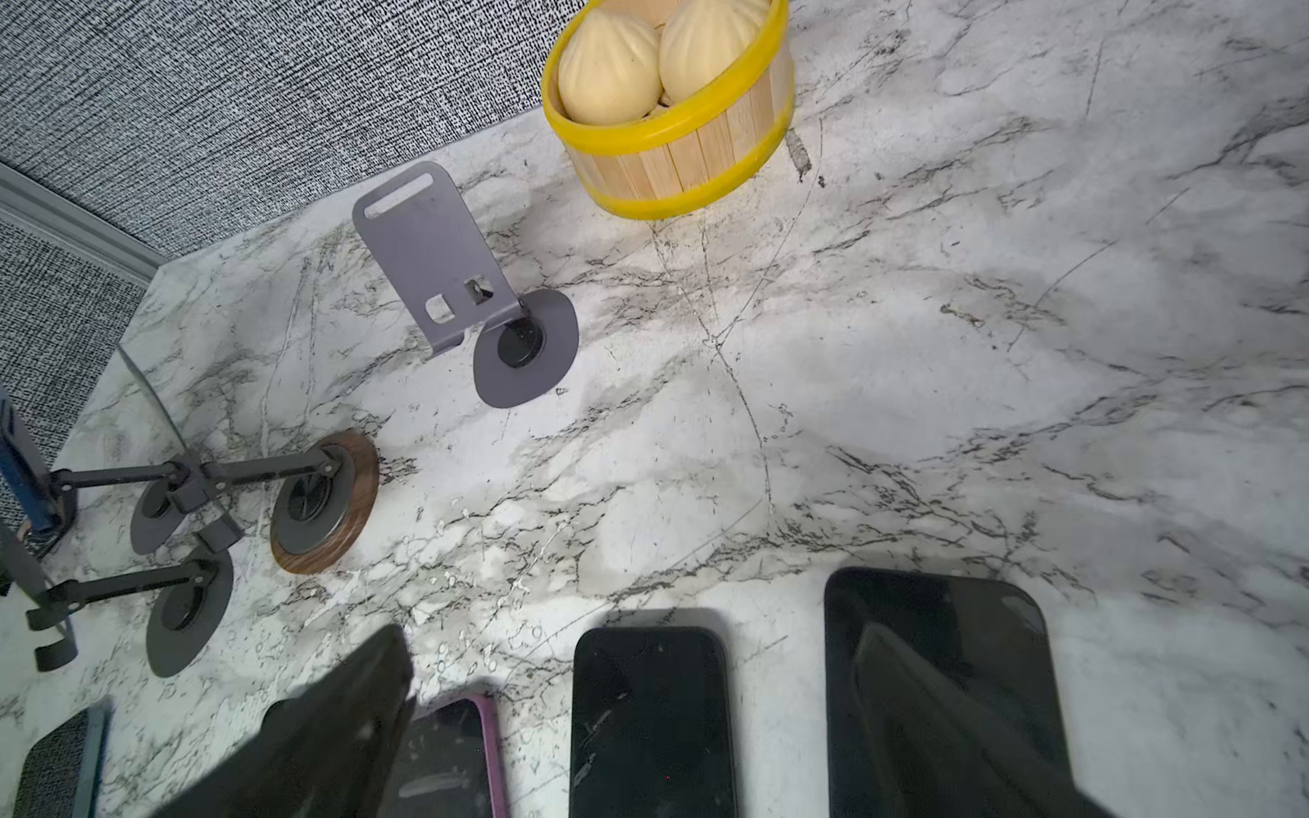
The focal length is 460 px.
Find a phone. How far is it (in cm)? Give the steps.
Position in the image: (652, 728)
Opposite edges: (572, 722), (729, 722)
Apparent size = 729 - 572 = 157 px
Actual size ~ 7.1 cm
Depth = focal length * actual size / apparent size = 460 * 7.1 / 157 = 20.8 cm
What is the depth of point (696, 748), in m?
0.185
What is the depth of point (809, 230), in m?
0.271
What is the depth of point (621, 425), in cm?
26.7
